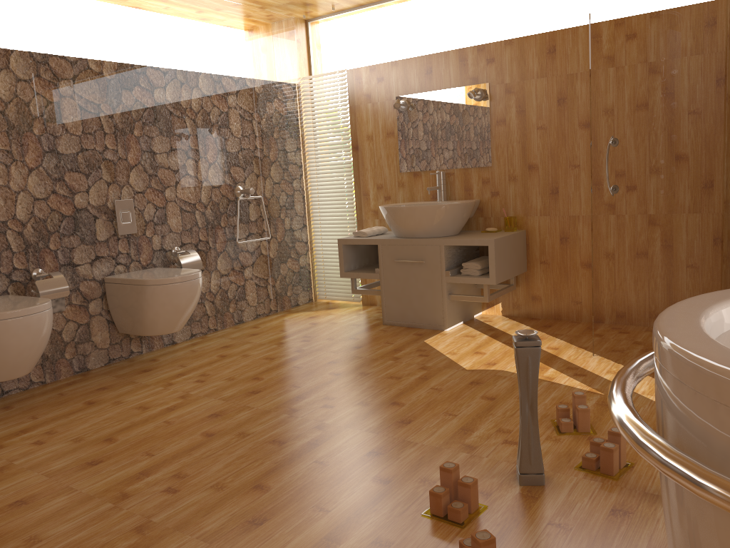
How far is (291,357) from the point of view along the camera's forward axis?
3555mm

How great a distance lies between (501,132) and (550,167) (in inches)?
15.5

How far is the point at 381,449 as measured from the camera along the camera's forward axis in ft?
7.47

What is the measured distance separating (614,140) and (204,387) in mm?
2314

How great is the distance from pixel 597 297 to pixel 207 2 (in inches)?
120

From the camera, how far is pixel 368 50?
4.64m

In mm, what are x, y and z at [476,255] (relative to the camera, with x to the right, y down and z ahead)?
(742, -121, 4203)

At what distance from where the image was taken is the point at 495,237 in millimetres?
3696

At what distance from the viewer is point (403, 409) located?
2.65 metres

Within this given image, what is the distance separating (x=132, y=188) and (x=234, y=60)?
48.7 inches

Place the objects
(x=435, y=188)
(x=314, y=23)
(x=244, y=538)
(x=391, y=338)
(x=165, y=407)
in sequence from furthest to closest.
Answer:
(x=314, y=23) > (x=435, y=188) > (x=391, y=338) > (x=165, y=407) > (x=244, y=538)

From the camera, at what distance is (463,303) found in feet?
13.4

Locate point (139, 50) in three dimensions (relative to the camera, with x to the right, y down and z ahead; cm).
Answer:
(-133, -131, 371)

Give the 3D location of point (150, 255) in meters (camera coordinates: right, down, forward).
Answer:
(-1.30, -0.11, 3.82)

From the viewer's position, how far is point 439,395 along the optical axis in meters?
2.79

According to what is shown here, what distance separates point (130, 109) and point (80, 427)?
6.19 feet

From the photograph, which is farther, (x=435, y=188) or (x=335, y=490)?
(x=435, y=188)

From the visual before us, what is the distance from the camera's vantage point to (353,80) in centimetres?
459

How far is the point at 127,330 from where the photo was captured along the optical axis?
11.8 ft

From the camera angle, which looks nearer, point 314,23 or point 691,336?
point 691,336

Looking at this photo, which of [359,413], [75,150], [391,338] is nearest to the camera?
[359,413]

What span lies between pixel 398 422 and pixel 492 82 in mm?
2428

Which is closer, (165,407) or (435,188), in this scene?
(165,407)
